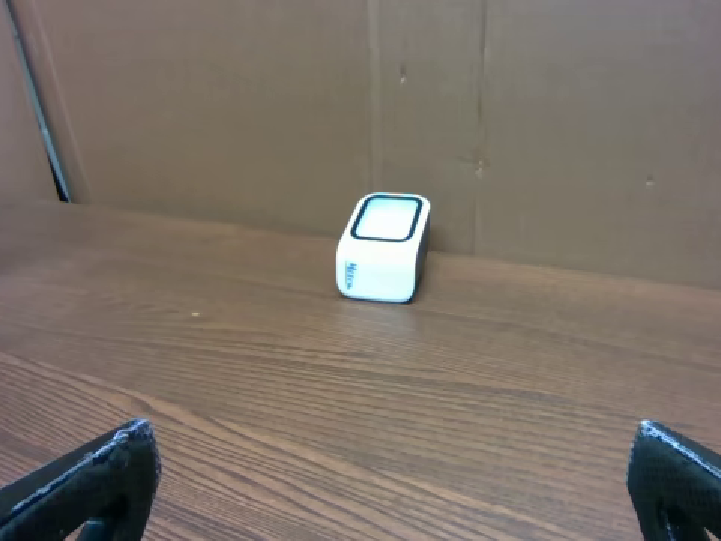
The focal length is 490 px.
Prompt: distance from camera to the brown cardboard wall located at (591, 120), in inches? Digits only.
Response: 20.3

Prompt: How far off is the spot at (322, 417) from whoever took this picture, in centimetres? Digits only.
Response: 38.0

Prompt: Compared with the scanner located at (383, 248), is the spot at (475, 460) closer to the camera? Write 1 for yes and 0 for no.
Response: 1

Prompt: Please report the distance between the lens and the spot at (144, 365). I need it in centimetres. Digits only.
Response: 45.7

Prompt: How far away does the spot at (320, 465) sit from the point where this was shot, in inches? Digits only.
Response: 13.3

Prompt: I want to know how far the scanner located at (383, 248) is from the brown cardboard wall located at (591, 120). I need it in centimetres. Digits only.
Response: 26.7

